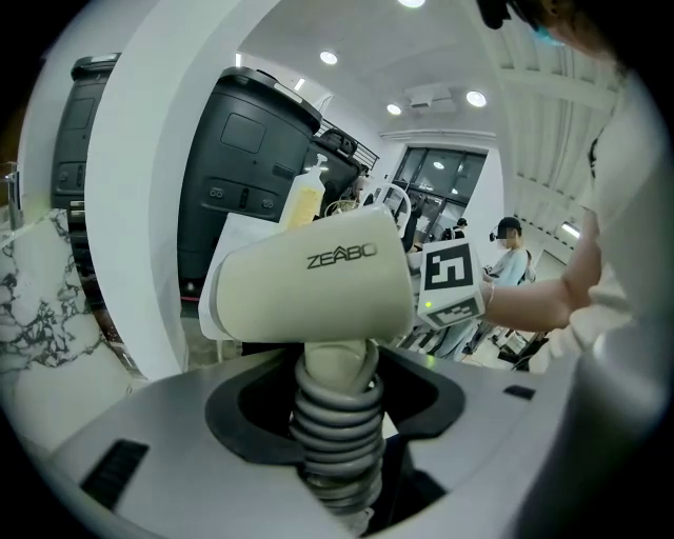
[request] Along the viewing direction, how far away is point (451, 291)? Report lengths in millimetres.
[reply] 136 mm
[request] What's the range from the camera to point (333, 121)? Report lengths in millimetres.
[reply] 4446 mm
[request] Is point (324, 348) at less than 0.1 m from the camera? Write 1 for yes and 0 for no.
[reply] 1
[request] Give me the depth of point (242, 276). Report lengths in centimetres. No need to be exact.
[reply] 9 cm
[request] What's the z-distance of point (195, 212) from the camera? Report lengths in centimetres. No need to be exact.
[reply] 48 cm
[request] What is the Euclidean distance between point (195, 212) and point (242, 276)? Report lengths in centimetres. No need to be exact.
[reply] 67 cm
